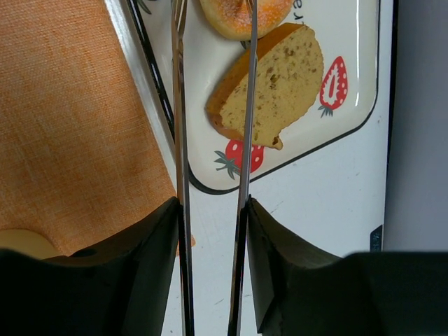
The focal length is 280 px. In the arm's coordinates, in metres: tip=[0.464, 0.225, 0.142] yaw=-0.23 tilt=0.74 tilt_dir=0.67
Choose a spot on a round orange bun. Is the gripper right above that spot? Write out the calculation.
Round orange bun: pixel (227, 15)
Going straight down, the gripper lands at: (157, 156)
Error right in the image ≈ 0.058 m
Error up in the image ≈ 0.110 m
Image right, in the arm's axes = (cos(yaw), sin(yaw)) = (cos(-0.23), sin(-0.23)) = (0.974, -0.228)
Image up, in the arm's axes = (-sin(yaw), cos(yaw)) = (0.228, 0.974)
Move = error right × image right + error up × image up = 0.058 × (0.974, -0.228) + 0.110 × (0.228, 0.974) = (0.082, 0.094) m
Goal = tip + move = (0.464, 0.225) + (0.082, 0.094) = (0.546, 0.319) m
Length of the move = √(0.082² + 0.094²) = 0.125 m
Lined up (within 0.02 m)? 0.125 ≥ 0.02, so no
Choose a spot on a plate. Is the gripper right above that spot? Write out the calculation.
Plate: pixel (346, 24)
Going straight down, the gripper lands at: (157, 156)
Error right in the image ≈ 0.220 m
Error up in the image ≈ 0.122 m
Image right, in the arm's axes = (cos(yaw), sin(yaw)) = (cos(-0.23), sin(-0.23)) = (0.974, -0.228)
Image up, in the arm's axes = (-sin(yaw), cos(yaw)) = (0.228, 0.974)
Move = error right × image right + error up × image up = 0.220 × (0.974, -0.228) + 0.122 × (0.228, 0.974) = (0.242, 0.069) m
Goal = tip + move = (0.464, 0.225) + (0.242, 0.069) = (0.706, 0.294) m
Length of the move = √(0.242² + 0.069²) = 0.252 m
Lined up (within 0.02 m)? 0.252 ≥ 0.02, so no
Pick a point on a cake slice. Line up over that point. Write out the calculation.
Cake slice: pixel (290, 69)
Going straight down, the gripper lands at: (157, 156)
Error right in the image ≈ 0.122 m
Error up in the image ≈ 0.073 m
Image right, in the arm's axes = (cos(yaw), sin(yaw)) = (cos(-0.23), sin(-0.23)) = (0.974, -0.228)
Image up, in the arm's axes = (-sin(yaw), cos(yaw)) = (0.228, 0.974)
Move = error right × image right + error up × image up = 0.122 × (0.974, -0.228) + 0.073 × (0.228, 0.974) = (0.135, 0.043) m
Goal = tip + move = (0.464, 0.225) + (0.135, 0.043) = (0.599, 0.268) m
Length of the move = √(0.135² + 0.043²) = 0.142 m
Lined up to begin with (within 0.02 m)? 0.142 ≥ 0.02, so no
